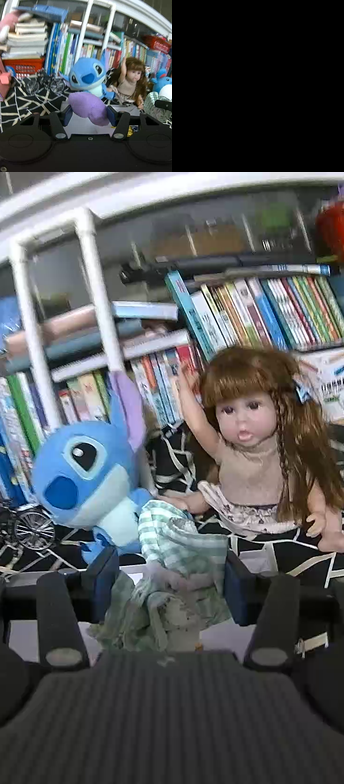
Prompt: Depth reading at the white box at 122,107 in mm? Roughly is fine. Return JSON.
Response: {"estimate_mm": 377}

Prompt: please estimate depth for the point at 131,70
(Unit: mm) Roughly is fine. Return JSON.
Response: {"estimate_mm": 406}

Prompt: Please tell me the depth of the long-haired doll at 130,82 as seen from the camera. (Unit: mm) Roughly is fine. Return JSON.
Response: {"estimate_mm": 437}

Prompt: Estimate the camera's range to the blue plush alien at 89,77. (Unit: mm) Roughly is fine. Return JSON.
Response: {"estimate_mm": 357}

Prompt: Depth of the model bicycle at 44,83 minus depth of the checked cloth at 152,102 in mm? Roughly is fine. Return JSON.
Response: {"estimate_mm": 178}

